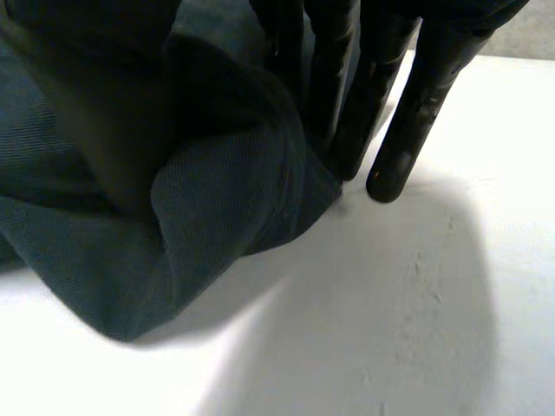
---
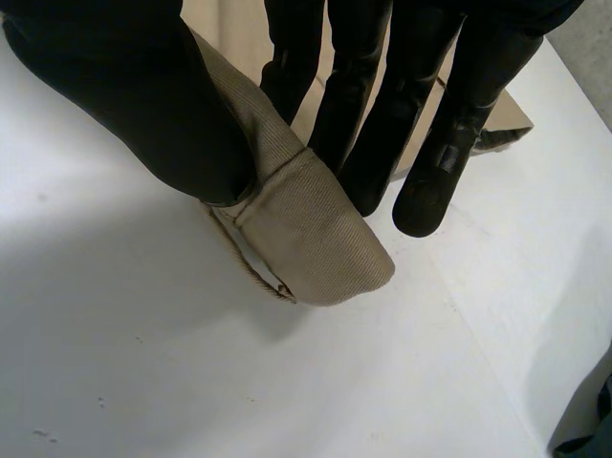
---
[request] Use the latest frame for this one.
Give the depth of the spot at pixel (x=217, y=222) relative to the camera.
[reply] ~166mm
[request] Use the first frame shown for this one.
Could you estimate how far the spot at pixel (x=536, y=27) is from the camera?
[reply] ~486mm
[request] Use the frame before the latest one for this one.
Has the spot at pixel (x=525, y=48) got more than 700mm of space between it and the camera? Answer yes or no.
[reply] No
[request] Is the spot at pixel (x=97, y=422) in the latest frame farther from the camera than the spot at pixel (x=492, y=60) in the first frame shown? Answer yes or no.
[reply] No
